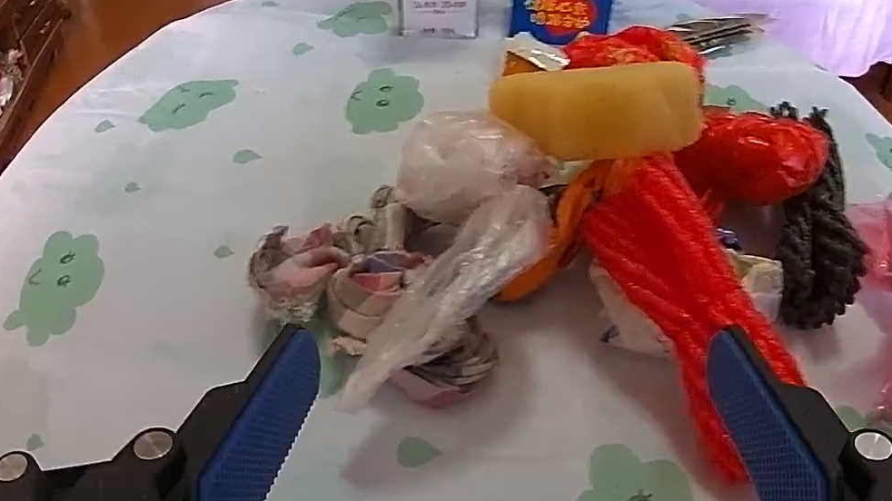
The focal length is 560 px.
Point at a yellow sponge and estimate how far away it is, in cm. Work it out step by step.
Pixel: (599, 113)
Opposite edges: (503, 121), (701, 105)
Size in the image = sqrt((701 - 503)^2 + (121 - 105)^2) = 199 px
True size ≈ 6.9 cm
Distance from the camera = focal length * true size / size in the image = 560 * 6.9 / 199 = 19.4 cm
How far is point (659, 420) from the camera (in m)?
0.17
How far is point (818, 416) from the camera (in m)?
0.08
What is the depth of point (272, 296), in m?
0.17
